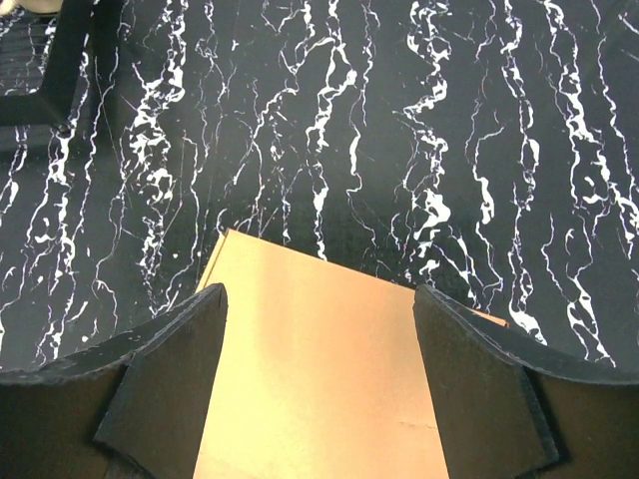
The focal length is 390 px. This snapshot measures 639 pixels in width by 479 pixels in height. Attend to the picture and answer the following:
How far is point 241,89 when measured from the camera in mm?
477

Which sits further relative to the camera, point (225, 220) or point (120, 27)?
point (120, 27)

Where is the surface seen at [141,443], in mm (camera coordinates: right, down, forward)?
(-38, 41, 80)

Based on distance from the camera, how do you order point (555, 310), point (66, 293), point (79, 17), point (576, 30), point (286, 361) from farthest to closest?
point (79, 17)
point (576, 30)
point (66, 293)
point (555, 310)
point (286, 361)

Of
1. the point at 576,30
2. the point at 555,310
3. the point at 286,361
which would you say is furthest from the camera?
the point at 576,30

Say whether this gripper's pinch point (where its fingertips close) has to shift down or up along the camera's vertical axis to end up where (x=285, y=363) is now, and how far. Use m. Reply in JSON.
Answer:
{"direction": "down", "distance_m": 0.079}

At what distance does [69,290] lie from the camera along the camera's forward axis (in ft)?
1.385

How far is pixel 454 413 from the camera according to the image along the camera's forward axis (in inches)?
4.13

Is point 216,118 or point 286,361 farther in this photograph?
point 216,118

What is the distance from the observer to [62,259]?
0.433 meters

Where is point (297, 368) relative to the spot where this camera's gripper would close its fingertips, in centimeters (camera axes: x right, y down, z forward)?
(-2.0, 8.3, 17.0)

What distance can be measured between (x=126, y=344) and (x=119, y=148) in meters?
0.451

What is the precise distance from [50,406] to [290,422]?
282mm

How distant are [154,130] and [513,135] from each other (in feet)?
1.374

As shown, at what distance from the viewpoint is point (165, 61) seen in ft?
1.637

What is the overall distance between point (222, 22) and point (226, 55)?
55mm

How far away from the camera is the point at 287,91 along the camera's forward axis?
47.2 centimetres

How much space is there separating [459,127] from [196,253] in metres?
0.325

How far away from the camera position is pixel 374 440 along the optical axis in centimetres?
30.5

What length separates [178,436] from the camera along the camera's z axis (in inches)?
3.93

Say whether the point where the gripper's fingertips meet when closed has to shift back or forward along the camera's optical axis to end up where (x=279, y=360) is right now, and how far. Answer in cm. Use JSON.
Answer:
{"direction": "forward", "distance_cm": 17.3}

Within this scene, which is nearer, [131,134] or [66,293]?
[66,293]

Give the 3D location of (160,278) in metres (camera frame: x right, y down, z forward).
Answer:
(-0.175, 0.038, 0.418)

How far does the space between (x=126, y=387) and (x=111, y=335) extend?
38.5 centimetres

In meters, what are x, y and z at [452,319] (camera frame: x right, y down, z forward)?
(0.035, 0.021, 0.107)

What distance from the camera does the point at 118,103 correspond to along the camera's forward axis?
1.596 ft

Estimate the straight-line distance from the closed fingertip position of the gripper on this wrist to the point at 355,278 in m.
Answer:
0.194
